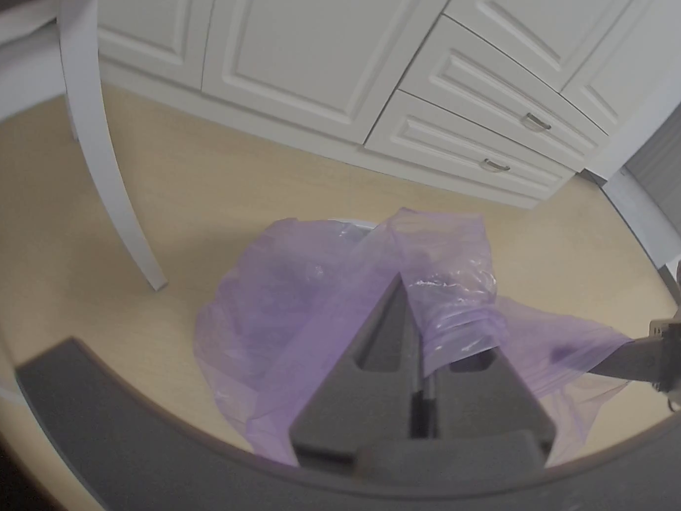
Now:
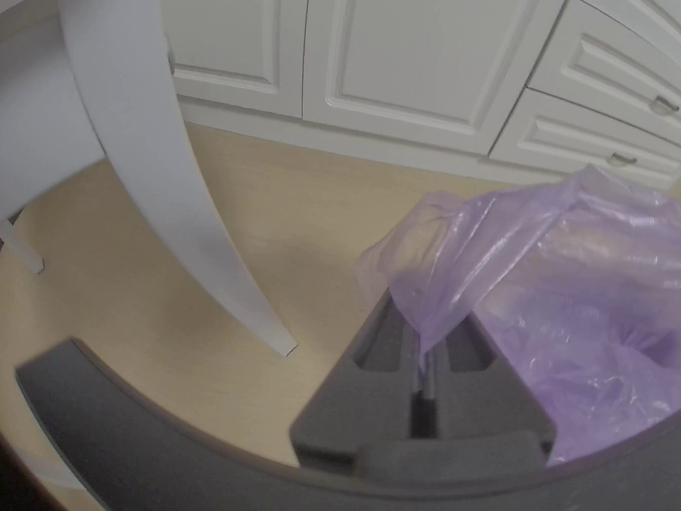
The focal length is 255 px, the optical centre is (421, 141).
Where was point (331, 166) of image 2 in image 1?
[222, 138]
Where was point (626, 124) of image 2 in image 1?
[496, 134]
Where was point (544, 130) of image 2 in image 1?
[415, 129]
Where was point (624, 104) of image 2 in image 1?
[493, 115]
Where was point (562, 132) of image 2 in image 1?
[432, 133]
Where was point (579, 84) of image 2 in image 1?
[447, 92]
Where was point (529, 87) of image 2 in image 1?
[400, 89]
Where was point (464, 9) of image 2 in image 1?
[345, 14]
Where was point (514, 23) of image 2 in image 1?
[388, 32]
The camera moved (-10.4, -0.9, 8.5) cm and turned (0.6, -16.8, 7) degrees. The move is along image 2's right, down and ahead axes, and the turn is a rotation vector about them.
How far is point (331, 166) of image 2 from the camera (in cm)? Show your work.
Match in image 1: (222, 138)
Lens distortion: too large to triangulate
Depth ≈ 52.4 cm
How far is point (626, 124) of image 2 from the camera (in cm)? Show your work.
Match in image 1: (496, 134)
Lens distortion: too large to triangulate
Depth ≈ 51.5 cm
